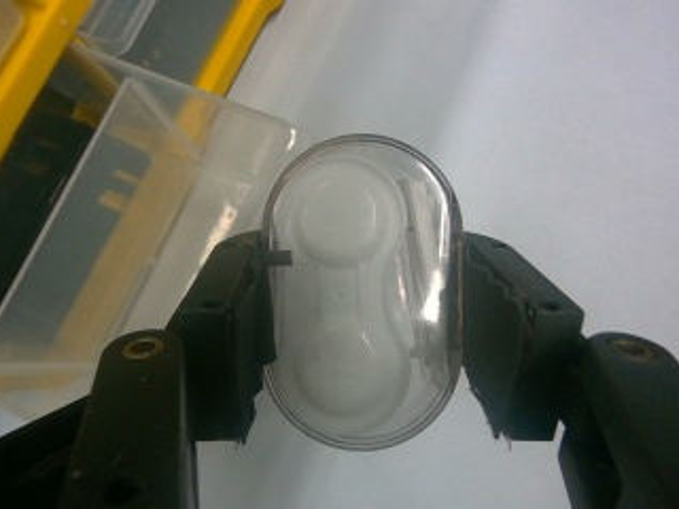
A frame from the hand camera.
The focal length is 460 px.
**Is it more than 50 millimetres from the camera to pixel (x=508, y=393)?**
yep

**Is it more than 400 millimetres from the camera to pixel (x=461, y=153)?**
nope

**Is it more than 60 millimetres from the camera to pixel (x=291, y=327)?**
yep

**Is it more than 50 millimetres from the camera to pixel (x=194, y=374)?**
yep

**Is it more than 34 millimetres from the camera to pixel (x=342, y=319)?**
yep

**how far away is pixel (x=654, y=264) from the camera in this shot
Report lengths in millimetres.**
I'd estimate 230 millimetres.

